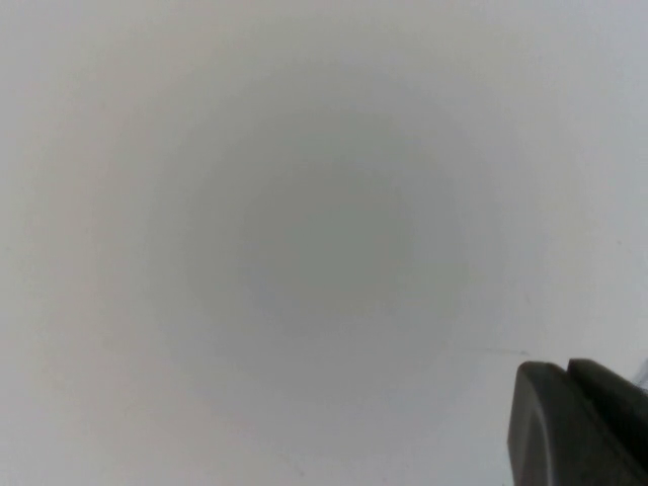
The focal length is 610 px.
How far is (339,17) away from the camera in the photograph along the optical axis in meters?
0.521

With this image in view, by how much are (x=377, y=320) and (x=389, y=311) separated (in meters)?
0.015

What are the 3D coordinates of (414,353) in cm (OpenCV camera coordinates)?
(8.4, 10.0, 58.6)

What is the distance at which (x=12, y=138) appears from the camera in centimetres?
46.3

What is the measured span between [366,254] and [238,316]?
12.9 centimetres

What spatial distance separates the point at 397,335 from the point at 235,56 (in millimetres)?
286

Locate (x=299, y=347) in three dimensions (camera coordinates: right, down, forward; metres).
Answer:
(-0.024, 0.086, 0.534)

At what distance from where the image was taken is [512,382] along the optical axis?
0.632 meters

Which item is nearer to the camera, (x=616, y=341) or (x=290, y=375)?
(x=290, y=375)

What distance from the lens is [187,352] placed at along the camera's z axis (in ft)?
1.664

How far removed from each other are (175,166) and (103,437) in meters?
0.224

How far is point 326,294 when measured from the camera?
0.543 m

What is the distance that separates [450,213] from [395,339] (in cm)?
13.3

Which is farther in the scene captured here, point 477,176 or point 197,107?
point 477,176

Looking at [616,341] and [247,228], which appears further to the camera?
[616,341]

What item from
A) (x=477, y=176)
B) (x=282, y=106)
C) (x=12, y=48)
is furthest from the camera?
(x=477, y=176)

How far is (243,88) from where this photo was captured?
0.512 m

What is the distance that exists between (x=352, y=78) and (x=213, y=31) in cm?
12.4

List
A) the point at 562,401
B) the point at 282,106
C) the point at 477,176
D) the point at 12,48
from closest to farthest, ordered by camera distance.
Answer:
the point at 562,401 < the point at 12,48 < the point at 282,106 < the point at 477,176

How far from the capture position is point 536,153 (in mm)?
632

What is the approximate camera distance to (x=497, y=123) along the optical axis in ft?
2.005

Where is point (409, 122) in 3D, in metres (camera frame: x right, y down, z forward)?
(0.077, -0.117, 0.570)

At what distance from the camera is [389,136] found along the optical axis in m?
0.563
